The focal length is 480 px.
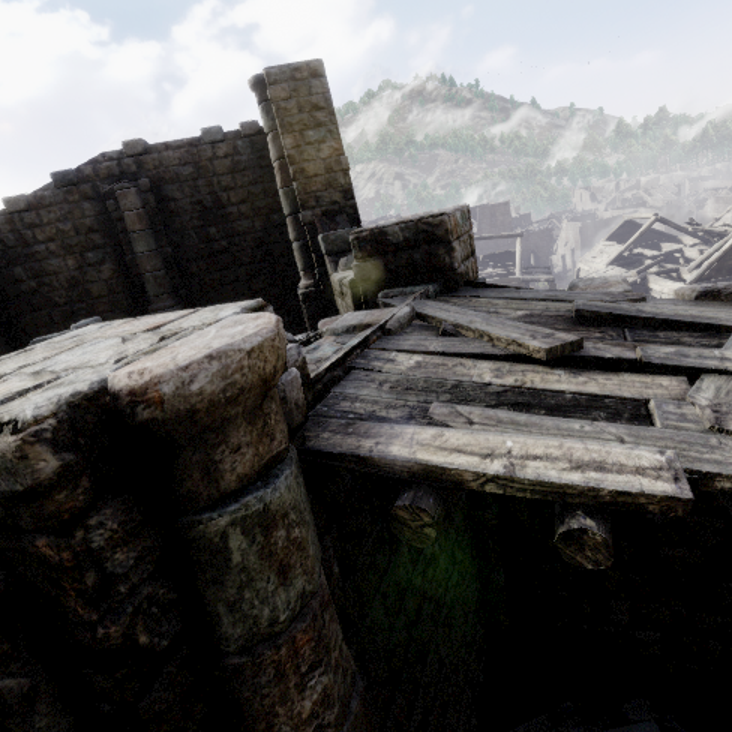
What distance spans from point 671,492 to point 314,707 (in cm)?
173

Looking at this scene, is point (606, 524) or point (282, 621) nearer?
point (282, 621)

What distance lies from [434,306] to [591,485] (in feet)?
10.1

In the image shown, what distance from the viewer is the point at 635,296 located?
508cm

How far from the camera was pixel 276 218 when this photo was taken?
613 inches

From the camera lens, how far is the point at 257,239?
15.6 metres

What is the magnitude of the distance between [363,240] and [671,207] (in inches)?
3259

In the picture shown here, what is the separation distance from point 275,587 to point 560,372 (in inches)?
94.5

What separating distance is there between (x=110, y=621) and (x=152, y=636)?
197 mm

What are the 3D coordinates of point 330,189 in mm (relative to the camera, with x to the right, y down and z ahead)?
(-808, -4068, 10919)

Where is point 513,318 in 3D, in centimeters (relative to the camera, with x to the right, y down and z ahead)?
(146, -47, 469)

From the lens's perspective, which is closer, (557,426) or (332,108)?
(557,426)

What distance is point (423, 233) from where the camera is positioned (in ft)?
18.7

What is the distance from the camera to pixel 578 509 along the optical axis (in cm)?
211

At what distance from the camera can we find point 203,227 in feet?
49.9

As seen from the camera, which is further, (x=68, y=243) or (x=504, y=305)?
(x=68, y=243)

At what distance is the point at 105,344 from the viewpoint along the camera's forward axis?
2149 mm

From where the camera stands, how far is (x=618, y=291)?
5.27 m

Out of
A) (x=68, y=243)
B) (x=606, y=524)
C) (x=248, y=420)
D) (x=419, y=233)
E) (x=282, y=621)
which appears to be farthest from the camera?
(x=68, y=243)

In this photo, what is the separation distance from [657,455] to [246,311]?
2019mm

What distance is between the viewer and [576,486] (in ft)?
6.80

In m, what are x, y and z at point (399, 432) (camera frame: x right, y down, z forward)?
(0.19, 0.36, 2.64)

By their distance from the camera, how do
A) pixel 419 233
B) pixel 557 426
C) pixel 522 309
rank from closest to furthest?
pixel 557 426, pixel 522 309, pixel 419 233
